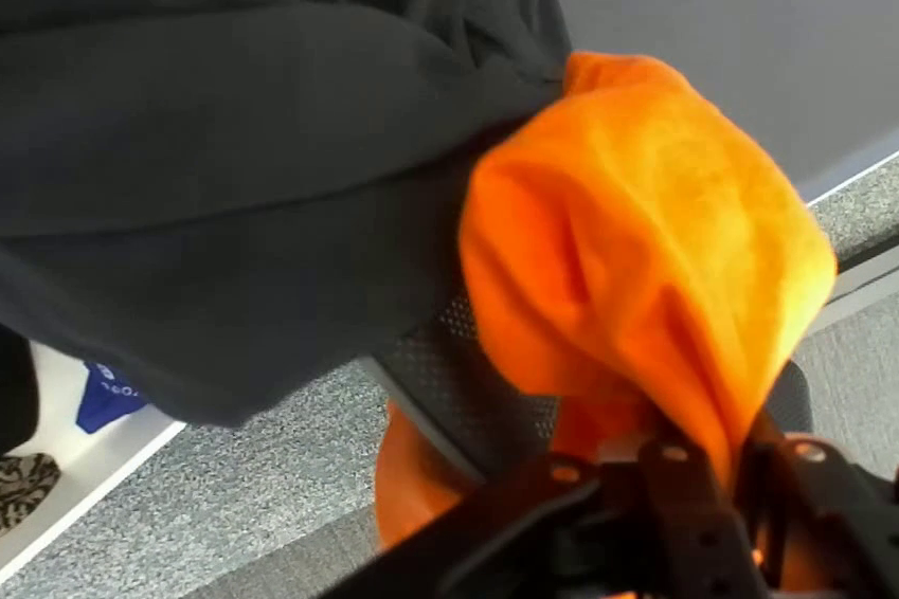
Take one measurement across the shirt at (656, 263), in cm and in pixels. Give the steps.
True size ≈ 6.6 cm
Edge pixels: (539, 394), (760, 148)
Size in the image = √((760 − 539)² + (394 − 148)²) = 331 px
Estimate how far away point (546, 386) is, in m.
0.154
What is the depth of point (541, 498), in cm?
11.4
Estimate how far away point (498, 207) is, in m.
0.148
